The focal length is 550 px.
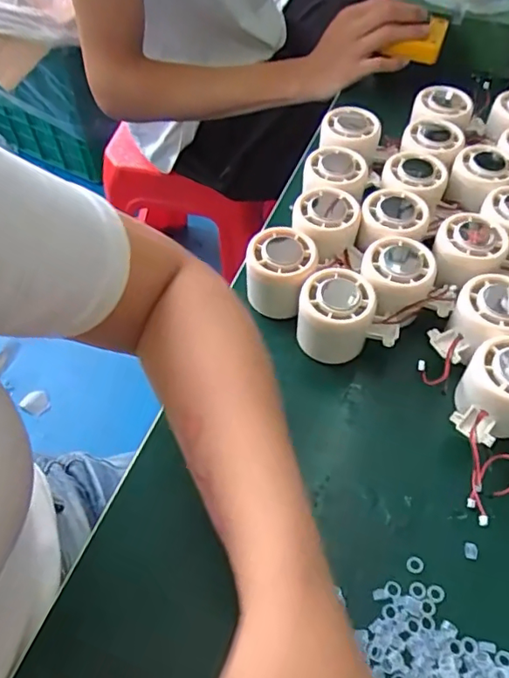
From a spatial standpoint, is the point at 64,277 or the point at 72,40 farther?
the point at 72,40

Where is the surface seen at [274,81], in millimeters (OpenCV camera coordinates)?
(24, -311, 664)

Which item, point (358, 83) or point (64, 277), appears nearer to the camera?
point (64, 277)

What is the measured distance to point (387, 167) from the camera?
1.600ft

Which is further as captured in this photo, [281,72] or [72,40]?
[72,40]

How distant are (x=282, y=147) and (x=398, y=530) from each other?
0.58 metres

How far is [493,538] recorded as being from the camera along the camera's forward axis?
35.8cm

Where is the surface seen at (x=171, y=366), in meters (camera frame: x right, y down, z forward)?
(-0.046, 0.015, 0.303)

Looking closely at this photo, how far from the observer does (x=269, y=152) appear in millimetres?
791

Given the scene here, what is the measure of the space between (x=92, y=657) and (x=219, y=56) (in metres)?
0.78

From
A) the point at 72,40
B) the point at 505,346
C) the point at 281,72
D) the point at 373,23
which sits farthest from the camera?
the point at 72,40

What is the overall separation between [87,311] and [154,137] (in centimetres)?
67.8

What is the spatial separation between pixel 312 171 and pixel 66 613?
396 mm

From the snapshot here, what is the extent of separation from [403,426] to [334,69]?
0.43 meters

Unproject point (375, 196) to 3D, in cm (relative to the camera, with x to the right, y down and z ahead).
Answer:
(10.1, -11.8, 45.7)

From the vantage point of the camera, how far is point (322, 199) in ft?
1.56

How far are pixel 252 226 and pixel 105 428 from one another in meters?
0.51

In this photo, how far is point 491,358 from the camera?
37.6cm

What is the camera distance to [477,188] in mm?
479

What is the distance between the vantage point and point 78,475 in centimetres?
52.7

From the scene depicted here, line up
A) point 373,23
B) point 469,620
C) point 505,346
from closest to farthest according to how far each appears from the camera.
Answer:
point 469,620 → point 505,346 → point 373,23

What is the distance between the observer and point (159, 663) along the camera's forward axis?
38.3cm

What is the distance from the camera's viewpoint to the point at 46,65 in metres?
1.36
